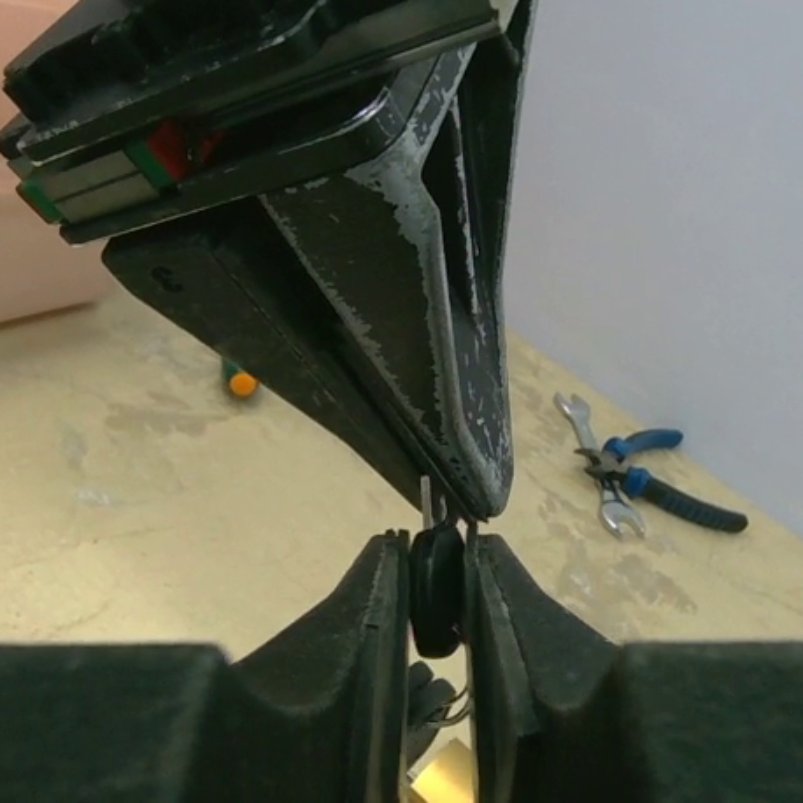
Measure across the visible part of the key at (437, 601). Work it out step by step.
Actual span ~ 2.9 cm
Endpoints: (437, 500), (437, 658)
Span in pixels = 658 - 500 = 158 px
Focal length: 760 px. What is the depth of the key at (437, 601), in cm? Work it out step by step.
Depth = focal length * actual span / span in pixels = 760 * 2.9 / 158 = 13.9 cm
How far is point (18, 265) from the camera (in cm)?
44.9
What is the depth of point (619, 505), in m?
0.57
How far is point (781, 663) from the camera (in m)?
0.03
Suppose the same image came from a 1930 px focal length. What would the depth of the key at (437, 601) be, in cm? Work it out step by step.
Depth = focal length * actual span / span in pixels = 1930 * 2.9 / 158 = 35.4 cm
